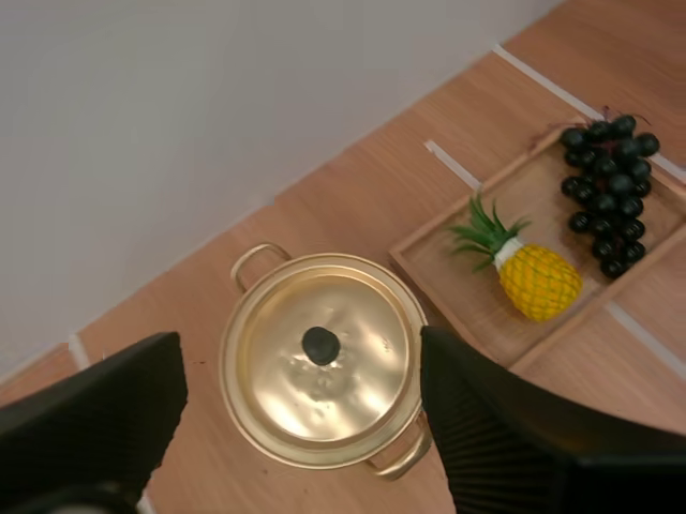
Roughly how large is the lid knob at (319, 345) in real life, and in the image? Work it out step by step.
Real size ≈ 2.5 cm
Endpoints: (312, 361), (328, 330)
Size in the image = sqrt((328 - 312)^2 + (361 - 330)^2) = 35 px
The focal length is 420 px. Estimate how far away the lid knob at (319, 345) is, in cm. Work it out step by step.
Distance = focal length * real size / size in the image = 420 * 2.5 / 35 = 30.0 cm
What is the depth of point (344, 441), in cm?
30.2
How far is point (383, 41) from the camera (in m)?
0.410
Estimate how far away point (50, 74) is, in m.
0.259
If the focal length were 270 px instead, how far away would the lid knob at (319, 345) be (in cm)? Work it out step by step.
Distance = focal length * real size / size in the image = 270 * 2.5 / 35 = 19.3 cm
